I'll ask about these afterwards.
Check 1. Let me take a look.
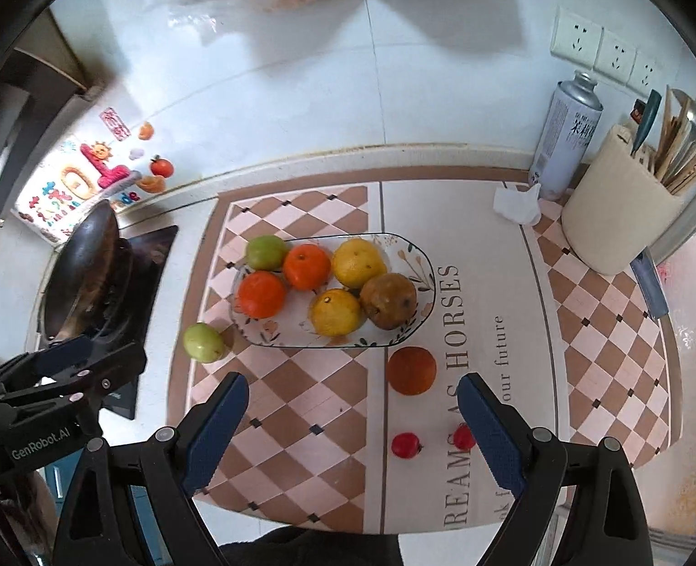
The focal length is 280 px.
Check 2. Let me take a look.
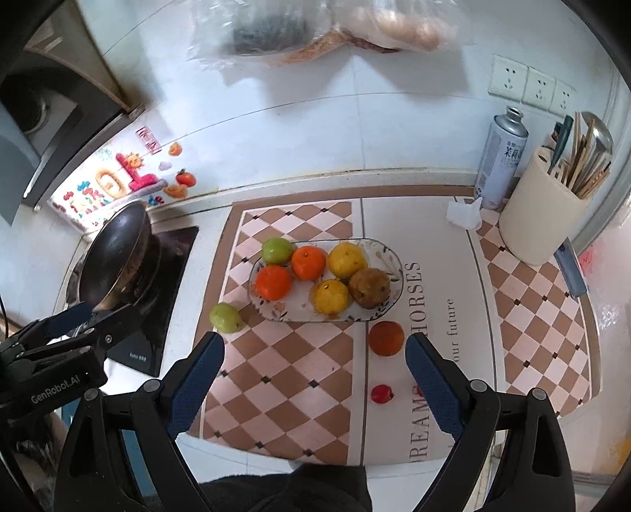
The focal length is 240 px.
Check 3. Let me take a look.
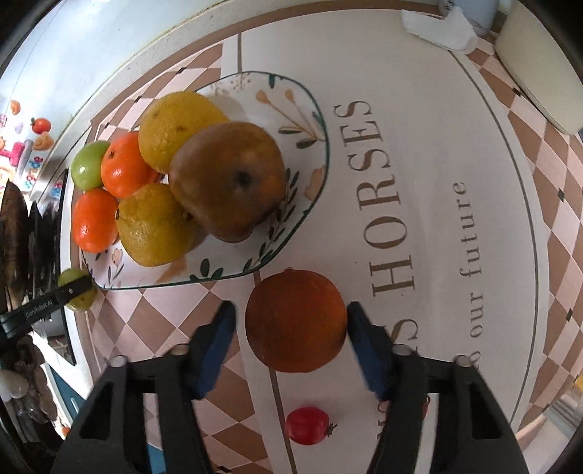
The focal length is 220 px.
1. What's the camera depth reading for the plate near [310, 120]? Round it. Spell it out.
twelve centimetres
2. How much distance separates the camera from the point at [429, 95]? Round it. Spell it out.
twelve centimetres
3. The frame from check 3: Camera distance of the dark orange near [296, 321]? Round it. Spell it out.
nine centimetres
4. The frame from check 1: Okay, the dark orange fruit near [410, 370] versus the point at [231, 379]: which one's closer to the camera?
the point at [231, 379]
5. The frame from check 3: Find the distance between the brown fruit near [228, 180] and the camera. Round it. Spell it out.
eight centimetres
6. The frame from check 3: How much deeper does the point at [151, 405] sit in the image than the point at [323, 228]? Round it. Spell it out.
three centimetres
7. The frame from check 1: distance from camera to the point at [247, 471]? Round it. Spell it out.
twenty-nine centimetres
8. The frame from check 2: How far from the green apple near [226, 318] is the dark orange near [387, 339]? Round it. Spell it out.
twenty-six centimetres
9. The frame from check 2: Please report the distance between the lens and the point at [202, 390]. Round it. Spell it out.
nine centimetres
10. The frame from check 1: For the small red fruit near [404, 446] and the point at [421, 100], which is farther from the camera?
the point at [421, 100]
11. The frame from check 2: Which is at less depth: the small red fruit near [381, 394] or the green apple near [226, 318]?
the small red fruit
